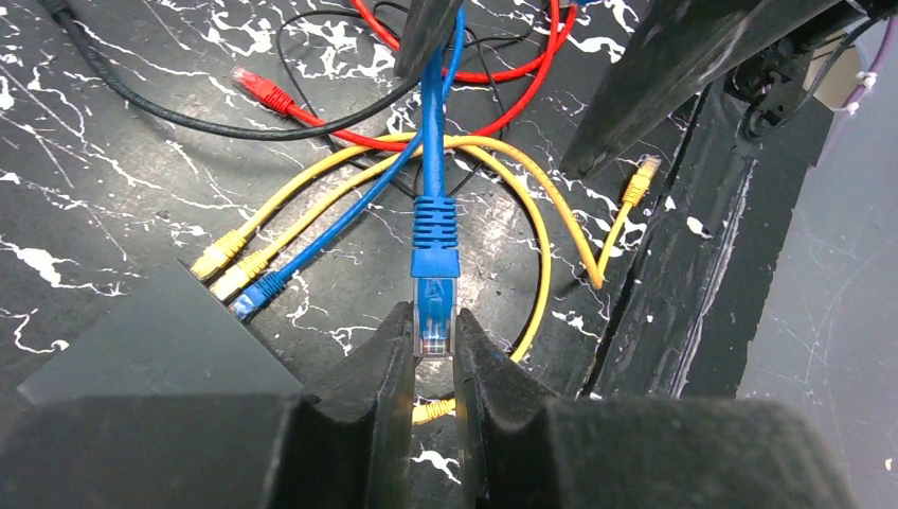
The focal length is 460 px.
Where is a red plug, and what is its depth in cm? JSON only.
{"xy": [253, 84], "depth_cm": 28.9}
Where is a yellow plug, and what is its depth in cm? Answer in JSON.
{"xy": [229, 244], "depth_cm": 27.2}
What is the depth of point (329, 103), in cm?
31.4
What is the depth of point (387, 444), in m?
0.066
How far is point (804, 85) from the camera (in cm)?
42.1
